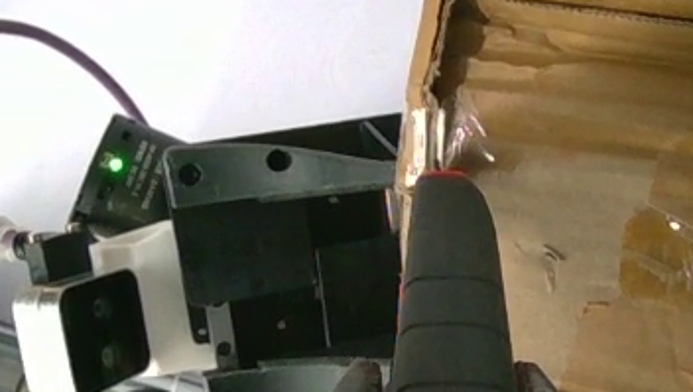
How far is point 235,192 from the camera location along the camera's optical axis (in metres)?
0.318

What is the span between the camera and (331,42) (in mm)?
852

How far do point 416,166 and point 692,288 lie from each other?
76mm

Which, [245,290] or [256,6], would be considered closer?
[245,290]

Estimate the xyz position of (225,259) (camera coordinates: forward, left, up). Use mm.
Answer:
(332, 45, -25)

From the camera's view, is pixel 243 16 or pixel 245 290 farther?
pixel 243 16

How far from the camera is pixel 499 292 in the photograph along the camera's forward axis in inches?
5.22

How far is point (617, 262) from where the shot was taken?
202 mm

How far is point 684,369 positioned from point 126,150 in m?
0.275

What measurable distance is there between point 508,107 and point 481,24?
21mm

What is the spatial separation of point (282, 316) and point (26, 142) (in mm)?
613

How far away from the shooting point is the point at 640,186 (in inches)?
7.78

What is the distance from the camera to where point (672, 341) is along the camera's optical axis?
0.197 metres

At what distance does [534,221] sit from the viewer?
21.3 centimetres

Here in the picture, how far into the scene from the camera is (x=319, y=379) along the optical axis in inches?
12.57

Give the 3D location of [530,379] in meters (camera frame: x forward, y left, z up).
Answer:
(0.123, -0.028, -0.027)

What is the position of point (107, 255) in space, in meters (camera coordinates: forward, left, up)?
(0.337, 0.090, -0.023)

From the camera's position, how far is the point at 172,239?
0.338m

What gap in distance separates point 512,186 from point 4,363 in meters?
0.819

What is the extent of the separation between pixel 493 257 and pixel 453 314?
2.0cm
